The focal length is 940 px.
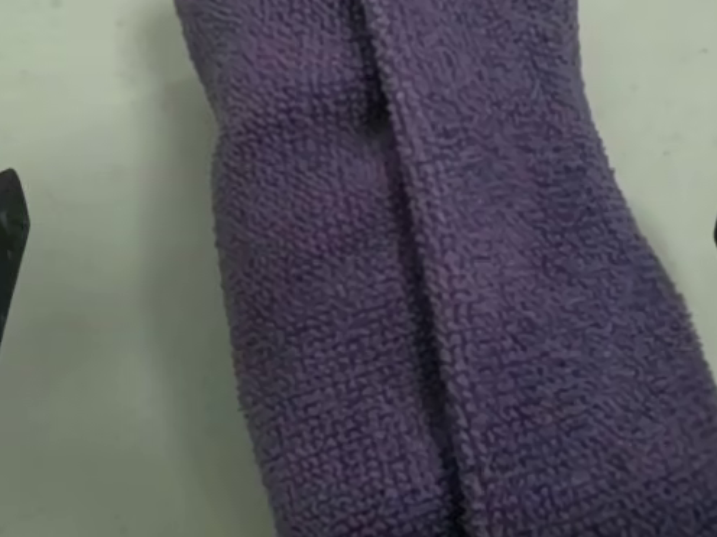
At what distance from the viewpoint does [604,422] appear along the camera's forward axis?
9.9 cm

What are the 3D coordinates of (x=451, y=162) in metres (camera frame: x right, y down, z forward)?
(0.010, -0.012, 0.104)

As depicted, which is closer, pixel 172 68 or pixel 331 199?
pixel 331 199

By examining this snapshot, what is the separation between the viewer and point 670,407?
10.1 centimetres

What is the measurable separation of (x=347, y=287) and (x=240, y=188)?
19 mm

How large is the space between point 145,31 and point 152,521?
8.7 centimetres

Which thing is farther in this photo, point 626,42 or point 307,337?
point 626,42

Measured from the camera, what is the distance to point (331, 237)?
0.104m

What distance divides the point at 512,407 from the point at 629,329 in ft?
0.055

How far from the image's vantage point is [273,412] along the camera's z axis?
0.343ft

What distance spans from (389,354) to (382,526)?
0.018 meters

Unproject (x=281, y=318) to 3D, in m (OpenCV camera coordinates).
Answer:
(-0.009, 0.006, 0.105)

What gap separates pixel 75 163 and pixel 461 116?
84 mm

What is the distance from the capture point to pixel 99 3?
0.557 ft

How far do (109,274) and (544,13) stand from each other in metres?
0.084

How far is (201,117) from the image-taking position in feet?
0.534

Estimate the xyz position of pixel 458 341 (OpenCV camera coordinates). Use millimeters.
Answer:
(10, 7, 98)

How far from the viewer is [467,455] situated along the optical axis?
0.095 meters

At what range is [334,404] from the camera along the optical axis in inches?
3.99

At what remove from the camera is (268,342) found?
106mm

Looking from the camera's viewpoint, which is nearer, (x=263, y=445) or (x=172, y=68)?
(x=263, y=445)
